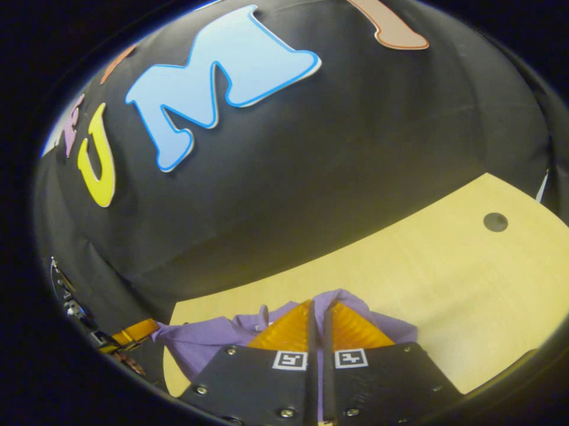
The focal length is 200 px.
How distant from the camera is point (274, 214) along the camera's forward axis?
338 mm

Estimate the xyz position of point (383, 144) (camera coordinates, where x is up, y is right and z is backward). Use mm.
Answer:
(129, 154, -257)

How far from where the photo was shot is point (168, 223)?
0.373 metres

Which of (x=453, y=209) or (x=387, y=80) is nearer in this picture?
(x=387, y=80)

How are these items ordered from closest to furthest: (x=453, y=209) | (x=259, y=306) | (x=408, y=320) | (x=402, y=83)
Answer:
(x=408, y=320) → (x=402, y=83) → (x=453, y=209) → (x=259, y=306)

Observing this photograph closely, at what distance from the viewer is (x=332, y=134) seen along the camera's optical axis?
0.255m

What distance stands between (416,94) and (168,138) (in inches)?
17.23

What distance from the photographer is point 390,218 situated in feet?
1.095

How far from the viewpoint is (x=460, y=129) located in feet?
0.713

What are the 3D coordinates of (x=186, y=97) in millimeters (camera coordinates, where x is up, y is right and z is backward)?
(212, -173, -227)

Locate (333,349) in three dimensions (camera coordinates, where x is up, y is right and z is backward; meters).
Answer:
(-0.074, 0.020, -0.067)

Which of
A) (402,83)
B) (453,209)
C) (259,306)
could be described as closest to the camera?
(402,83)

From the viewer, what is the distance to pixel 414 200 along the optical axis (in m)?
0.312

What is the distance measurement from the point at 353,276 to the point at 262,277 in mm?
228

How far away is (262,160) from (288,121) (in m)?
0.078

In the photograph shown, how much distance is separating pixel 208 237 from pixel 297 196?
0.702 feet

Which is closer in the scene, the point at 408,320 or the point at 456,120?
the point at 408,320

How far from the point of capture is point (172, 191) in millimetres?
328

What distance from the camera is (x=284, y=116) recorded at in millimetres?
244

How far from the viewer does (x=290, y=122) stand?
0.817 ft

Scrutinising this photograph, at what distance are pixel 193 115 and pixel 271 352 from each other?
1.117ft

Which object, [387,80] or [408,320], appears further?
[387,80]

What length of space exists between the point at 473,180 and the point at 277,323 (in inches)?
19.95
